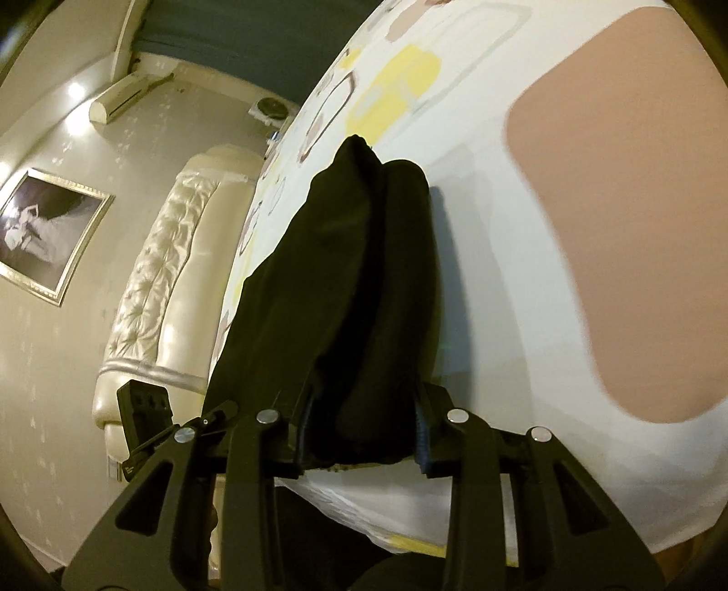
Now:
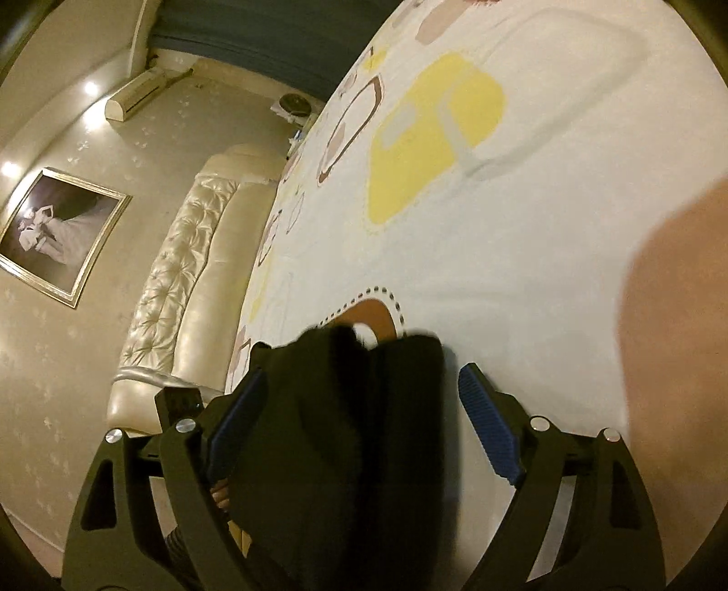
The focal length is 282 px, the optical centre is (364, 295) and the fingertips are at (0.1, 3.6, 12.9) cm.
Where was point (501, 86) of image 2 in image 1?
[440, 57]
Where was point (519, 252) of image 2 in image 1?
[443, 137]
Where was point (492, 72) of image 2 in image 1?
[436, 51]
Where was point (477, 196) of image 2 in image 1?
[418, 123]
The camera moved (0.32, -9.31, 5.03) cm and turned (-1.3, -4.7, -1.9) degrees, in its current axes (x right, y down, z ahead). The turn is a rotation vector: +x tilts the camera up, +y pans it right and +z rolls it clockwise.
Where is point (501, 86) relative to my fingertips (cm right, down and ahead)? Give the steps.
In image 1: (440, 57)
Lens distortion: too large to triangulate
Depth ≈ 13.9 cm
Right of the camera ≈ 9.6 cm
Down from the camera ≈ -14.8 cm
Offset = (right, down, depth) − fingertips = (9.6, -14.8, 13.9) − (0.1, 3.6, 12.9) = (9.5, -18.4, 1.0) cm
Is that point where the fingertips would close? no
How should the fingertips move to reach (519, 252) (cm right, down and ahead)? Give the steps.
In image 1: (443, 137)
Lens distortion: too large to triangulate
Depth ≈ 11.3 cm
Right of the camera ≈ 7.1 cm
Down from the camera ≈ -1.9 cm
Offset = (right, down, depth) − fingertips = (7.1, -1.9, 11.3) − (0.1, 3.6, 12.9) = (7.0, -5.5, -1.6) cm
Is that point where the fingertips would close? no
